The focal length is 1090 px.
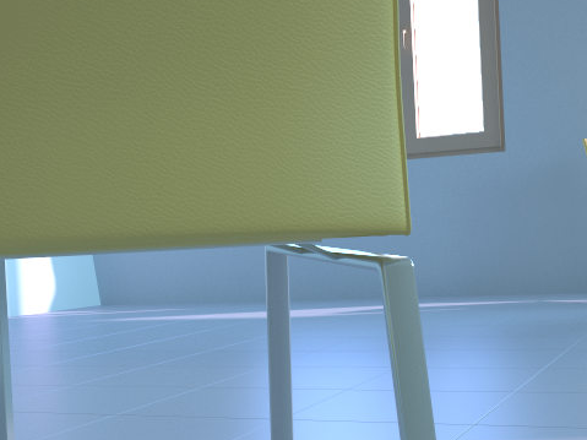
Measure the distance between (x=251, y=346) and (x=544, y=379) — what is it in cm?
123

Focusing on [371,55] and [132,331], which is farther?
[132,331]

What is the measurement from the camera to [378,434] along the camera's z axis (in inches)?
71.5

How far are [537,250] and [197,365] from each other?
116 inches

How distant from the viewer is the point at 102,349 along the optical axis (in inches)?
139

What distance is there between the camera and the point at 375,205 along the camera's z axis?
2.51 ft

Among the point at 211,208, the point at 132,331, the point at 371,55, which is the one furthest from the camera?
the point at 132,331

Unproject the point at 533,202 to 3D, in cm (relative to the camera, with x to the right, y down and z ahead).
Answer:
(117, -8, 549)

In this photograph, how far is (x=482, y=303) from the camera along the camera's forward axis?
16.4ft

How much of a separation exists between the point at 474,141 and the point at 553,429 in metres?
3.94

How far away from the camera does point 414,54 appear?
18.9 ft

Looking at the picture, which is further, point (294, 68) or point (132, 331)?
point (132, 331)

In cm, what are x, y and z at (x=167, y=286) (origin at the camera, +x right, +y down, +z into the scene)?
(-73, 38, 622)

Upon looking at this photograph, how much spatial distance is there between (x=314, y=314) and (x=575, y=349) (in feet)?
6.31

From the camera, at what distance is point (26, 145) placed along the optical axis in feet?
2.27

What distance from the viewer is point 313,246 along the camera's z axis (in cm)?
87

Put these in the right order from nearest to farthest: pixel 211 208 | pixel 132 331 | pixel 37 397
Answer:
pixel 211 208
pixel 37 397
pixel 132 331

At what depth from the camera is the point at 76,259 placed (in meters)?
6.23

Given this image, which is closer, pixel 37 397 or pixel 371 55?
pixel 371 55

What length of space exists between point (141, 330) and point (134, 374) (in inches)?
59.2

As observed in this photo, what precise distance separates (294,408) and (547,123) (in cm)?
366

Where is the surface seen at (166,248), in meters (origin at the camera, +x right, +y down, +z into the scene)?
(-0.10, 0.02, 0.82)

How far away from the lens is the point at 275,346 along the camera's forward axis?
1.14m
